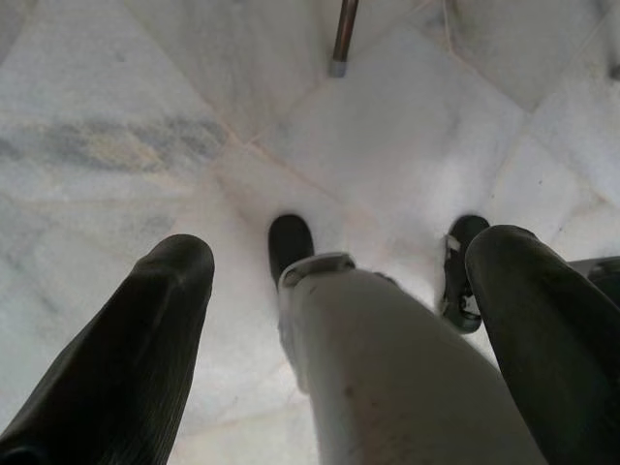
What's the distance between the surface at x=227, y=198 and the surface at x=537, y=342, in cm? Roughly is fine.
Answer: About 51 cm.
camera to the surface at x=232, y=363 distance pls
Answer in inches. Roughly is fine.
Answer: About 23 in.
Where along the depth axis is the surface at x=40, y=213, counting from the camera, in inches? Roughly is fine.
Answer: About 21 in.
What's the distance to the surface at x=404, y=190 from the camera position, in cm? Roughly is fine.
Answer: About 57 cm.
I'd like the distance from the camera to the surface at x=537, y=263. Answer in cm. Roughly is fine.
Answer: About 8 cm.
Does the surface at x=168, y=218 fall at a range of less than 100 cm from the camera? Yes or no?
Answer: Yes.
